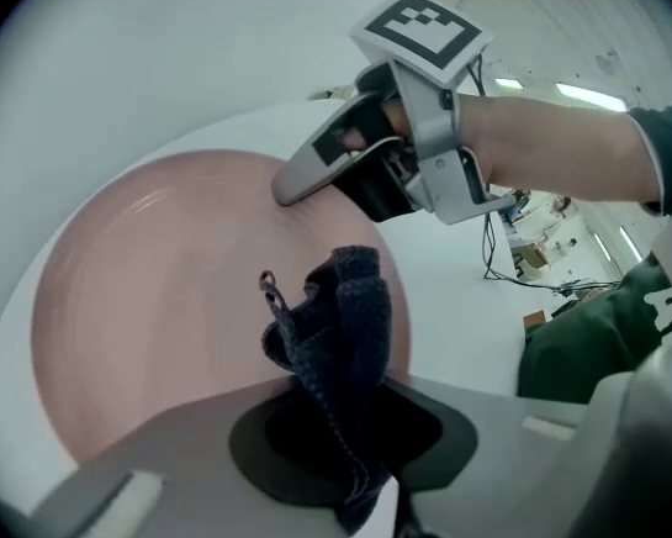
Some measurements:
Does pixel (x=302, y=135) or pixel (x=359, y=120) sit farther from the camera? pixel (x=302, y=135)
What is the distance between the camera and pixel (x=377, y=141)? 4.2 inches
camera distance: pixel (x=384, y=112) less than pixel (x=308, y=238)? yep
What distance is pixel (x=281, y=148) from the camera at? 9.2 inches
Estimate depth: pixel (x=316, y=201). 6.3 inches
